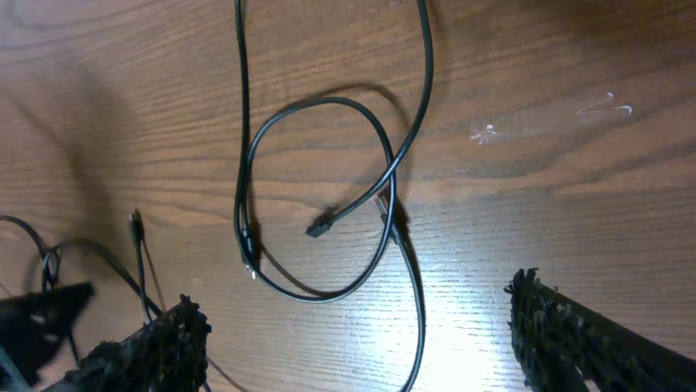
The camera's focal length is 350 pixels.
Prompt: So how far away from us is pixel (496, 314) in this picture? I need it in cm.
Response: 23.3 centimetres.

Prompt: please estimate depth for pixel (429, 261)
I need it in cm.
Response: 24.5 centimetres.

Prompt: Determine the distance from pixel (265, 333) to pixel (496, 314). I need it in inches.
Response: 7.6 inches.

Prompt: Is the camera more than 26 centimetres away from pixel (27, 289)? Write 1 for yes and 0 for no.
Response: 1

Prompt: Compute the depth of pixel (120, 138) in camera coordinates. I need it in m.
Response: 0.345 metres.

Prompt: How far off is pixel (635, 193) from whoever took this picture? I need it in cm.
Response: 19.4 centimetres.

